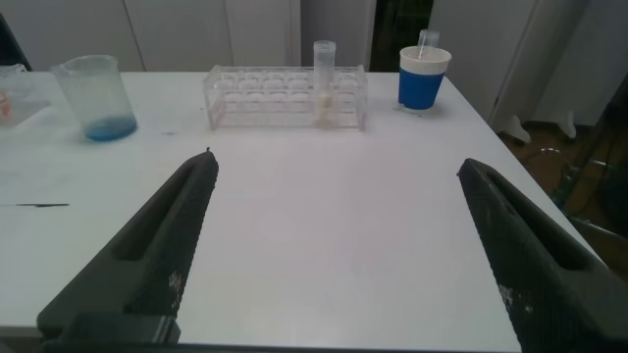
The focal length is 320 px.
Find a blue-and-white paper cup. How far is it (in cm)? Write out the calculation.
Position in the image: (422, 73)
Edge pixels: (422, 108), (425, 53)
Size in the image = √((425 - 422)² + (108 - 53)²) = 55 px
True size ≈ 8.7 cm
Distance = focal length · true size / size in the image = 320 · 8.7 / 55 = 50.6 cm
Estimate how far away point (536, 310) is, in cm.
7.7
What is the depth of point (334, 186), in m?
0.382
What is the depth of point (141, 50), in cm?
134.9
